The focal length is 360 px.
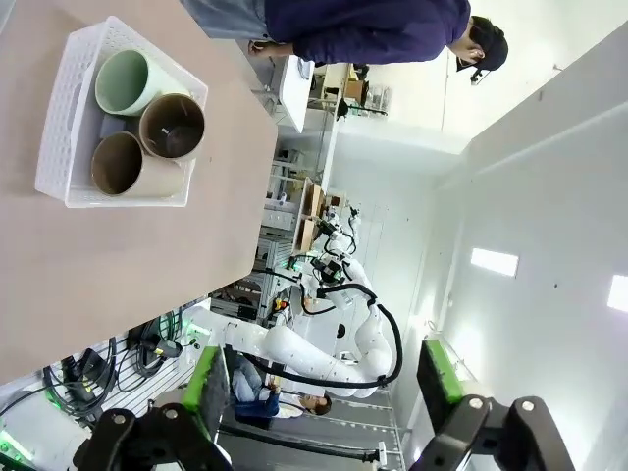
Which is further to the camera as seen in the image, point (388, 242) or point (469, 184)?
point (388, 242)

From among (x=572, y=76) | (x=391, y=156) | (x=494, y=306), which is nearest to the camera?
(x=572, y=76)

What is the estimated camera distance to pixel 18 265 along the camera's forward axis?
1.127 feet

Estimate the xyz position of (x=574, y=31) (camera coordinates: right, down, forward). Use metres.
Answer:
(3.301, -2.601, 2.887)

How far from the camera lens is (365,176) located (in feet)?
16.21

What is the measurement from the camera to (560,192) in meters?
1.93

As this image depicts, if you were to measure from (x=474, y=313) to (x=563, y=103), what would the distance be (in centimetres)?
212.5

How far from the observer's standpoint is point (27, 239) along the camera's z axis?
359 millimetres

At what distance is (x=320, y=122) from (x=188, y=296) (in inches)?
132.76

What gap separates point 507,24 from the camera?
10.979 feet

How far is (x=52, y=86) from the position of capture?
0.34 m

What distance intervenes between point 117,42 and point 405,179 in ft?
15.89

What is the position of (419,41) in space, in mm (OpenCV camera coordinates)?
(352, -627, 948)

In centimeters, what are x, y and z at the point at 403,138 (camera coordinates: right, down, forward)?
(120.4, -129.0, 416.2)

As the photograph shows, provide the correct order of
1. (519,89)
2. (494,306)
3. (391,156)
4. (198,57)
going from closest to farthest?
(198,57), (494,306), (519,89), (391,156)

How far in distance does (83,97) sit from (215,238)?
0.90 meters

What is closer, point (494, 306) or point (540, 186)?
point (540, 186)

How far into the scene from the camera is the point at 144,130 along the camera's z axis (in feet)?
1.36

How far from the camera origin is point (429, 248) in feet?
16.14

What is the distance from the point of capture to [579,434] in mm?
1263

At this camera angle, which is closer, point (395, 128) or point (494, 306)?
point (494, 306)

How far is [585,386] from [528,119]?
6.760 ft

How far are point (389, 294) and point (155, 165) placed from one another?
5.02 m
